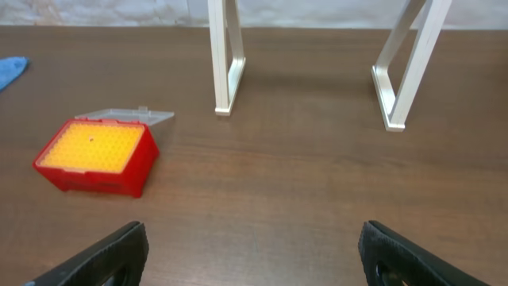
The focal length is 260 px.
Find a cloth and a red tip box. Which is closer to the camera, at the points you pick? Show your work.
Cloth: pixel (13, 64), depth ≈ 57.2 cm
Red tip box: pixel (98, 156), depth ≈ 33.1 cm
Depths: 33.1 < 57.2
Closer: red tip box
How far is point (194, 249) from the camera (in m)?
0.308
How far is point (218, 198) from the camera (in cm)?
35.2
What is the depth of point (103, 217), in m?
0.338
